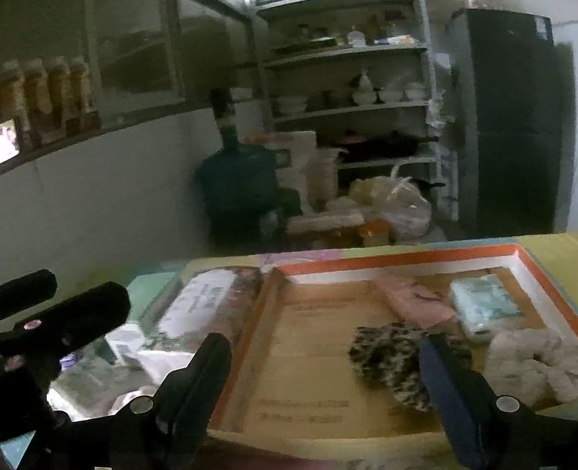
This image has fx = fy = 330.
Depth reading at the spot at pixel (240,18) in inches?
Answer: Around 70.6 in
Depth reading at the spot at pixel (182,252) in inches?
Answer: Around 37.1 in
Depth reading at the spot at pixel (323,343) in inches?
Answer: Around 11.5 in
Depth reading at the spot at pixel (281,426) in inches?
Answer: Around 8.5 in
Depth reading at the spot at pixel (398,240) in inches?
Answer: Around 41.1 in
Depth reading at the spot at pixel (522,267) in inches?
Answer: Around 11.7 in
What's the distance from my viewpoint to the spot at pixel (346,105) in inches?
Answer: Around 72.5 in
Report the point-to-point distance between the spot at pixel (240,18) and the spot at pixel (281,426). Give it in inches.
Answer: Around 88.0 in
